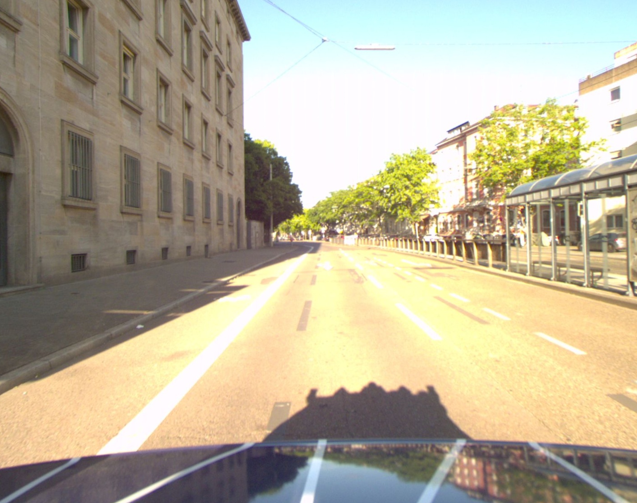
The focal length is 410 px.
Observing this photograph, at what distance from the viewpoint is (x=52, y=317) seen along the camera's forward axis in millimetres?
8170

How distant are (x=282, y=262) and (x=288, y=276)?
7955 millimetres

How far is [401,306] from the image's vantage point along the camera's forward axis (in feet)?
30.5

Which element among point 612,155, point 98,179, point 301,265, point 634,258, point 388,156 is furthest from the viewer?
point 388,156

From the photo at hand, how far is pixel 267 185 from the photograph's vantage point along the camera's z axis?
54.2 meters

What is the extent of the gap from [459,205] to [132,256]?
5243 centimetres

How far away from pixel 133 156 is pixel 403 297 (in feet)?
38.6

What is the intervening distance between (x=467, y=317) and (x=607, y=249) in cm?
379

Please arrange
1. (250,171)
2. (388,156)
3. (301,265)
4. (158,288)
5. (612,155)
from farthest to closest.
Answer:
1. (388,156)
2. (250,171)
3. (612,155)
4. (301,265)
5. (158,288)

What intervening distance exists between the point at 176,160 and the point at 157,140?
232cm

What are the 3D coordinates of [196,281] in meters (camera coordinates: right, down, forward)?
(-4.16, 1.01, 14.13)

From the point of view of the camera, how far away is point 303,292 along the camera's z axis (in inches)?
467

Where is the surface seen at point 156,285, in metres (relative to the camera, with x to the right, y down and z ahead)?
(-5.08, 1.05, 13.00)

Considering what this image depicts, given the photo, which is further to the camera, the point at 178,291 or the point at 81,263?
the point at 81,263

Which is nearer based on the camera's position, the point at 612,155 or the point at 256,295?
the point at 256,295

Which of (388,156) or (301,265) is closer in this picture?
(301,265)

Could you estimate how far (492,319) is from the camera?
25.0 ft

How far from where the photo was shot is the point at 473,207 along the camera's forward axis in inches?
2169

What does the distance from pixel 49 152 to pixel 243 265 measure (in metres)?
10.9

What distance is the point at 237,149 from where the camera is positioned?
113 feet

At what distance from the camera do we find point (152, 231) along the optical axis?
1763 centimetres

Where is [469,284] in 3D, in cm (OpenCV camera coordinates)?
(453, 98, 1234)

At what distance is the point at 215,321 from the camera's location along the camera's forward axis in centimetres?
824
